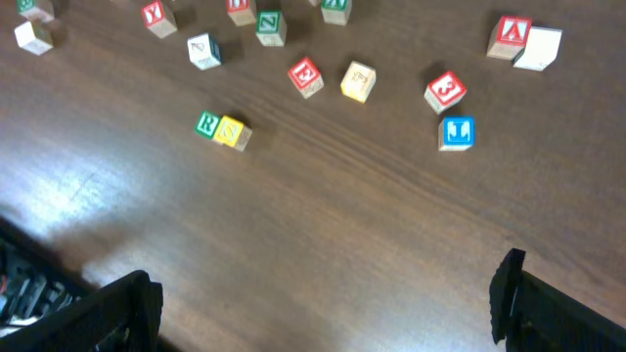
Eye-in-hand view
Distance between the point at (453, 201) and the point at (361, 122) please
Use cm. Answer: Somewhere around 14.2 cm.
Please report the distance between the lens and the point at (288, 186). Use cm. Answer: I'd say 40.1 cm.
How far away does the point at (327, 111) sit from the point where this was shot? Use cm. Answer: I'd estimate 40.2 cm.
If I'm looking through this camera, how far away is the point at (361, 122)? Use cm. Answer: That's 39.2 cm.
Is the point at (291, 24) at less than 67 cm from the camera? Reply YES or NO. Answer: YES
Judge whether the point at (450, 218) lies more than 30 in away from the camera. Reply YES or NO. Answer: NO
